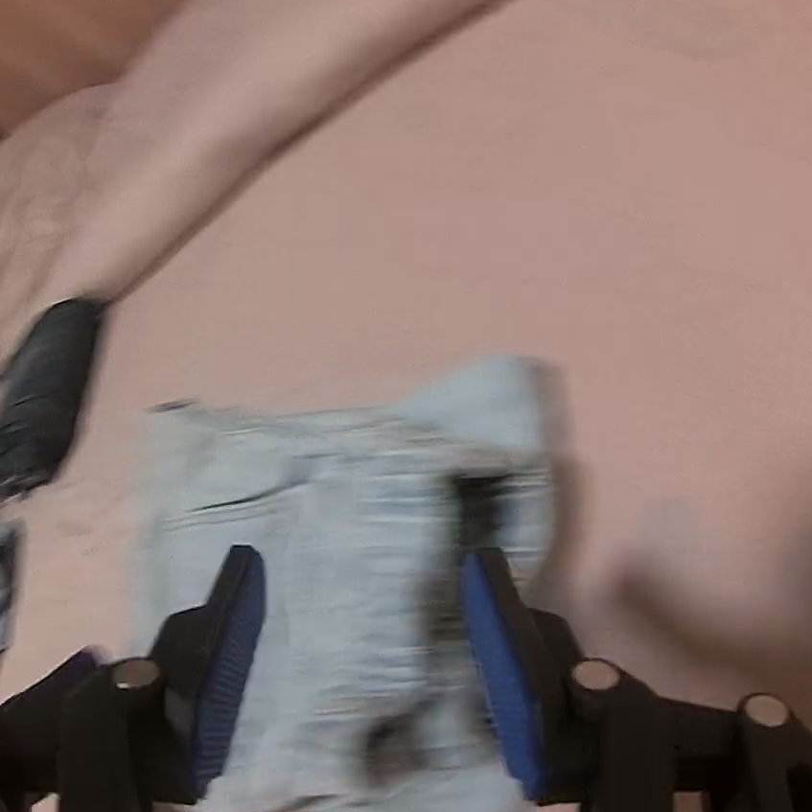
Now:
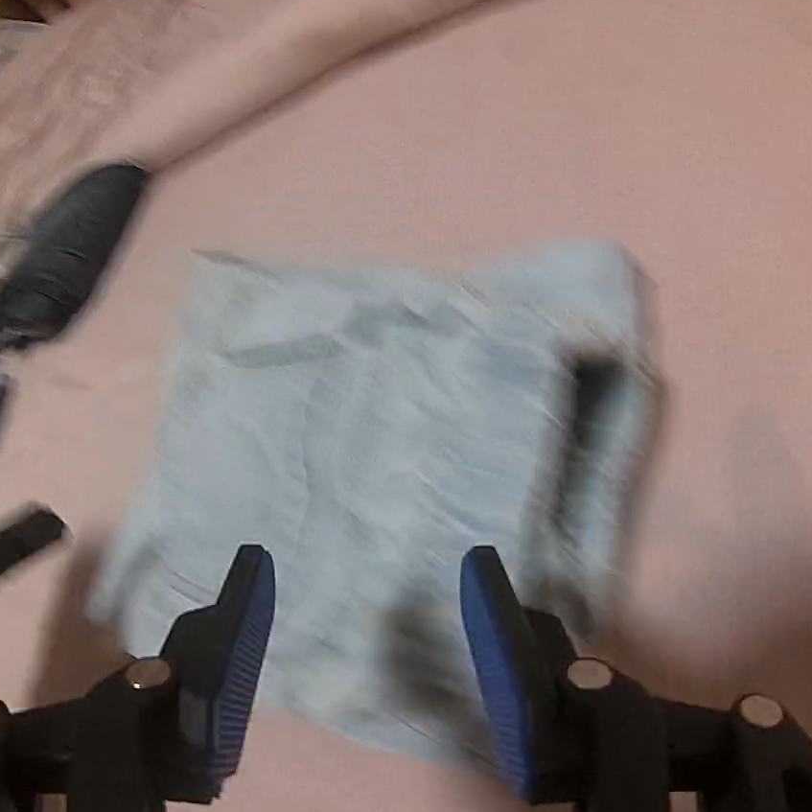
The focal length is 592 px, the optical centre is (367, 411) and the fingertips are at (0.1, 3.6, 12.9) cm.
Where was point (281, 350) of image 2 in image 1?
[232, 506]
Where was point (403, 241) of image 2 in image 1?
[336, 359]
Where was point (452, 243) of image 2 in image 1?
[380, 356]
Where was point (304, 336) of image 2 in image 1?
[248, 495]
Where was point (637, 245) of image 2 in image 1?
[544, 335]
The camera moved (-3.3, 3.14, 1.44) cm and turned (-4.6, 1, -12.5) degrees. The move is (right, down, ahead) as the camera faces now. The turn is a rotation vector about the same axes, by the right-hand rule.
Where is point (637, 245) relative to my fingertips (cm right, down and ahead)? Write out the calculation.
Match in image 1: (544, 335)
Lens distortion: too large to triangulate
Depth by eye ≈ 20.4 cm
Right of the camera ≈ 10.4 cm
Down from the camera ≈ -6.3 cm
From the fingertips = (right, down, depth) − fingertips = (10.4, -6.3, 20.4) − (0.1, 3.6, 12.9) = (10.3, -9.9, 7.5) cm
Would closing now pinch that exact spot? no
